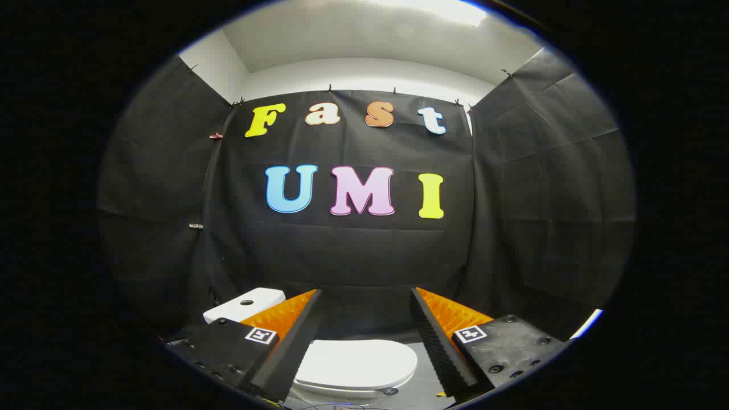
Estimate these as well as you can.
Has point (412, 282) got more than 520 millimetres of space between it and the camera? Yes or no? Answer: Yes
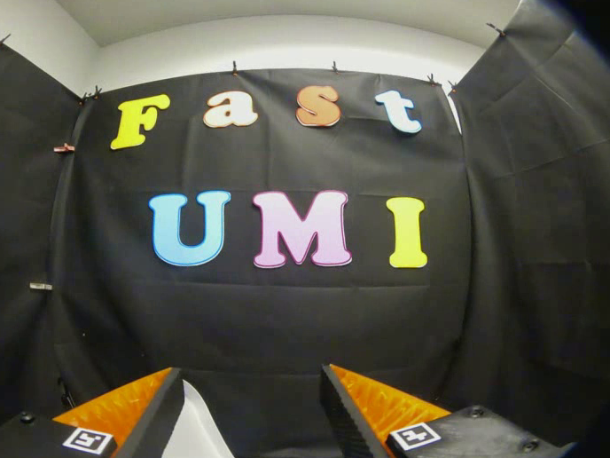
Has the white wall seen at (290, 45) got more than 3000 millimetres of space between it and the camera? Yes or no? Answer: No
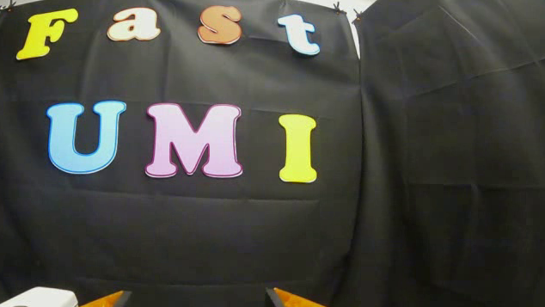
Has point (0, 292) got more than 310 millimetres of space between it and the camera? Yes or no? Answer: Yes
